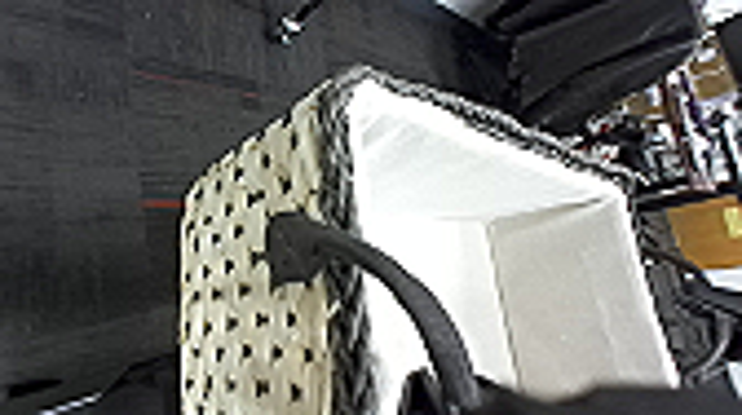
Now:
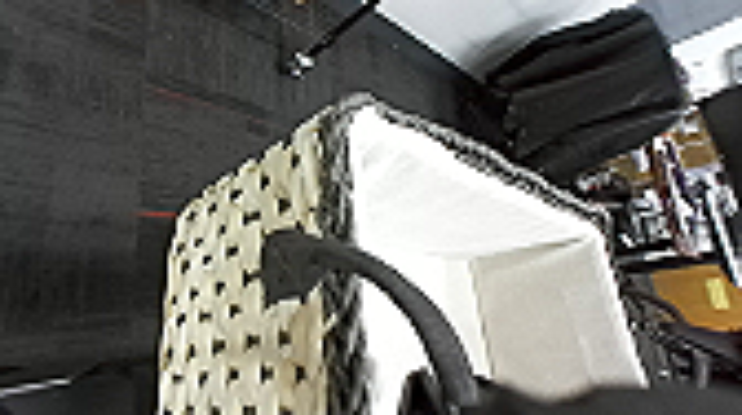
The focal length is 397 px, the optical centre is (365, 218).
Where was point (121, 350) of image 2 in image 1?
[145, 339]
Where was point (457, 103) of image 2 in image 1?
[456, 52]
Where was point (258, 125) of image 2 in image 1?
[251, 99]
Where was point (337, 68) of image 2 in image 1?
[328, 28]
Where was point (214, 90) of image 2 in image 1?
[201, 68]
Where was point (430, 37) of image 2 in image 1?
out of view
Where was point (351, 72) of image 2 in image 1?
[342, 31]
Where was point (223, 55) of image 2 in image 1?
[206, 28]
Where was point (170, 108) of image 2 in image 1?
[159, 92]
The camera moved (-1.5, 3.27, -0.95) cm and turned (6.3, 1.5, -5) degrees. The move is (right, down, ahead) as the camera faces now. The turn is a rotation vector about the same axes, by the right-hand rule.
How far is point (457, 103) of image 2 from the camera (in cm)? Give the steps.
Same point in image 1: (456, 52)
Lens distortion: small
With the camera's turn undone = (456, 52) rotated by (-6.3, -1.5, 5) degrees = (454, 110)
Disparity in y = 110 - 103 = 7 px, too small to triangulate
Depth ≈ 220.6 cm
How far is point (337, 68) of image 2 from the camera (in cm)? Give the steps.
Same point in image 1: (328, 28)
Lens distortion: small
With the camera's turn undone = (328, 28) rotated by (-6.3, -1.5, 5) degrees = (334, 76)
Disparity in y = 76 - 68 = 8 px, too small to triangulate
Depth ≈ 153.5 cm
